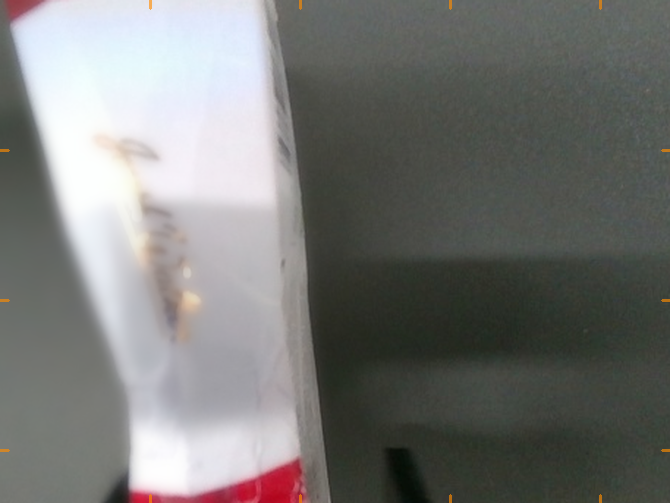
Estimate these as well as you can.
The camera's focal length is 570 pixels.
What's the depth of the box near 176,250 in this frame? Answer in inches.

3.2 inches.

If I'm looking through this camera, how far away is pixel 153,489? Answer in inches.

3.3 inches.

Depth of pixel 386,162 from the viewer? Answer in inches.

7.4 inches.

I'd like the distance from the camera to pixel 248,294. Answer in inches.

3.4 inches.

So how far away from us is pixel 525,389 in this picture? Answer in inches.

7.3 inches.

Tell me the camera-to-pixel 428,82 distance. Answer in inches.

7.4 inches.

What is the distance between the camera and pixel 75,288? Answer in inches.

7.5 inches.

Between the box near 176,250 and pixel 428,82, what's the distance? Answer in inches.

5.1 inches.

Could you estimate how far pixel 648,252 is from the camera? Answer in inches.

7.3 inches.

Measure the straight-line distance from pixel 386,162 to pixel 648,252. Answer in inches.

3.5 inches.

